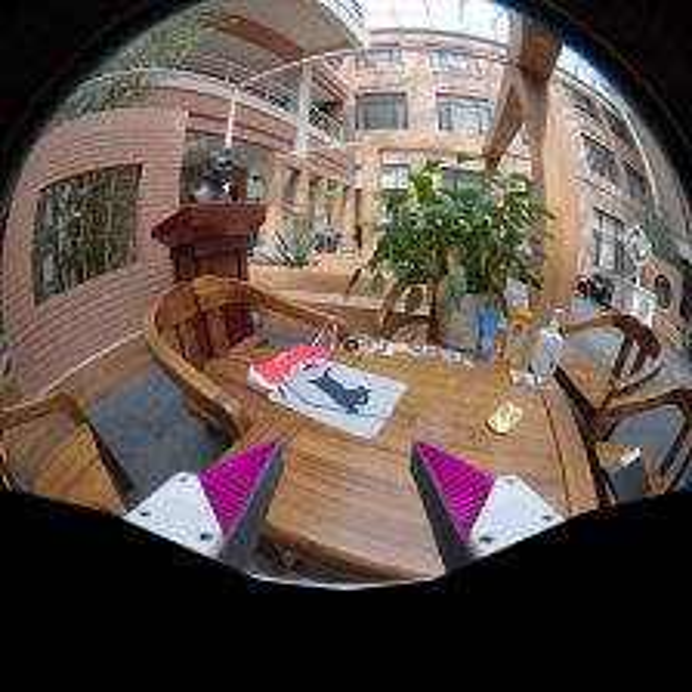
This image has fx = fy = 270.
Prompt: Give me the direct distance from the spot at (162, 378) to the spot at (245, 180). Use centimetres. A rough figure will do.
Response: 663 centimetres

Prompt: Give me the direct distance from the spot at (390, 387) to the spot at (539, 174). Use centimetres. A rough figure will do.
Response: 178 centimetres

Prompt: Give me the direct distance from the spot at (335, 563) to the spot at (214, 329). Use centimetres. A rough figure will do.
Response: 104 centimetres

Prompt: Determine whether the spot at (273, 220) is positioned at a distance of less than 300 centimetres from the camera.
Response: no

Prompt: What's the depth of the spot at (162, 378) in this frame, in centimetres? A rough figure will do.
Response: 161 centimetres

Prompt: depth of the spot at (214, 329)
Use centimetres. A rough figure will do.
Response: 107 centimetres

